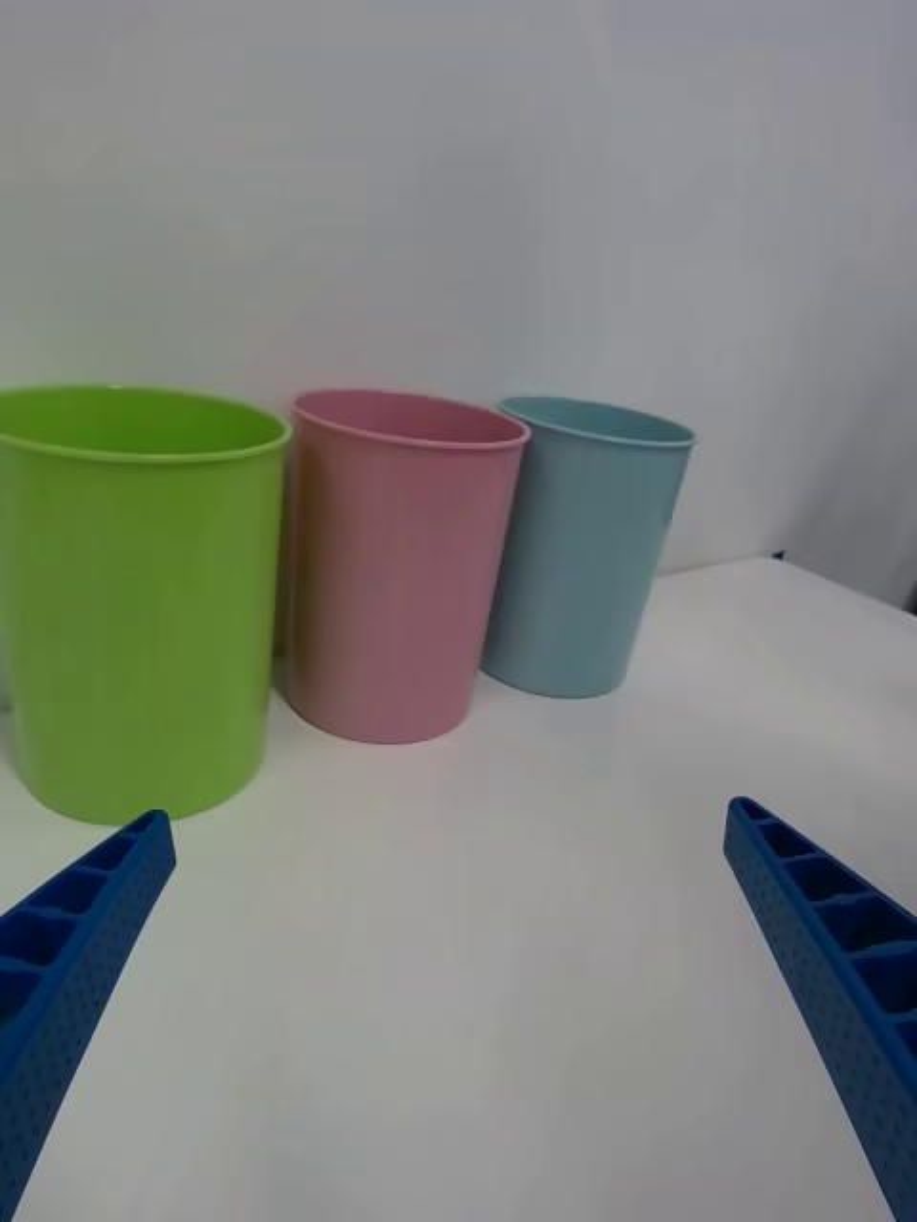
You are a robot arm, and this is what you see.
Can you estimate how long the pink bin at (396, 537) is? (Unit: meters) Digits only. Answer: 0.263
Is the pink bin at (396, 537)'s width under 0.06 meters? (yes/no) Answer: no
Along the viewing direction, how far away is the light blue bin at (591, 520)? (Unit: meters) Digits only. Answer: 0.571
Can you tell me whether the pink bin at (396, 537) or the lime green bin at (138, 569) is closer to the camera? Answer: lime green bin
